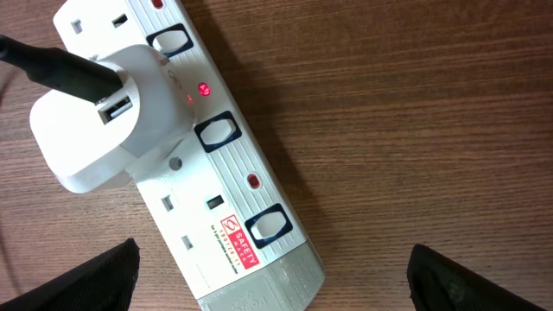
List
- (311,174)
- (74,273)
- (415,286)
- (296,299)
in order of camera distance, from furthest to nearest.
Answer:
(311,174) → (296,299) → (415,286) → (74,273)

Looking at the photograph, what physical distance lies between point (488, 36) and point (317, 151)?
10.5 centimetres

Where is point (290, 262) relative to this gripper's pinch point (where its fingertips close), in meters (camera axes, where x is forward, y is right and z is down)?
(0.042, 0.008, 0.018)

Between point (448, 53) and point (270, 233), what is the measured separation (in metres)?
0.131

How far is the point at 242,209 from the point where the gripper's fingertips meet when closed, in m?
0.047

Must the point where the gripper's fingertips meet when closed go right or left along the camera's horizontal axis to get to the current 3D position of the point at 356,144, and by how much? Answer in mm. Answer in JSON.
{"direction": "right", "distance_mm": 45}

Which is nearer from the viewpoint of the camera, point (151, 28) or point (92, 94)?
point (92, 94)

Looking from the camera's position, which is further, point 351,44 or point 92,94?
point 351,44

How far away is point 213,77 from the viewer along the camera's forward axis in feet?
0.481

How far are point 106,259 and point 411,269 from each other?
95 mm

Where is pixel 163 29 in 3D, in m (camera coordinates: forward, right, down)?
(0.146, -0.058, -0.066)

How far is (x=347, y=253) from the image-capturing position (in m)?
0.155

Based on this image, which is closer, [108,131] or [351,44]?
[108,131]

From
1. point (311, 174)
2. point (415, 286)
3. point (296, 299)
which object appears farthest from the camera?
point (311, 174)

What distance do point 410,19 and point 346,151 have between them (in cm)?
7.8

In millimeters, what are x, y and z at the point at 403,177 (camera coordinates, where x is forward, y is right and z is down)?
(150, 70, 12)

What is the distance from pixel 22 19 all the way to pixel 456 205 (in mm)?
292

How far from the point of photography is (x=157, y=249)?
173 millimetres

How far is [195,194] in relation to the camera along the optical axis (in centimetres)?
14.1

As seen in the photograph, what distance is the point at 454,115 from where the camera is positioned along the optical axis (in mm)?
146

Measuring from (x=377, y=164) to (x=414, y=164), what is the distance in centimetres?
1.9

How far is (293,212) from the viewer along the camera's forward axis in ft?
0.466

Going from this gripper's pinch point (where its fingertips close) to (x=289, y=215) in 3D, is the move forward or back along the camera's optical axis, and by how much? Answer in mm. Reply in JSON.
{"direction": "forward", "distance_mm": 45}

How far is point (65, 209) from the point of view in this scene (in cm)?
18.3

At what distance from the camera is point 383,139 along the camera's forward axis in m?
0.152

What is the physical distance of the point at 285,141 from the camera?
16.0 centimetres

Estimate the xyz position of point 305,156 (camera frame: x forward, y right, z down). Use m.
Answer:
(0.158, 0.018, 0.001)
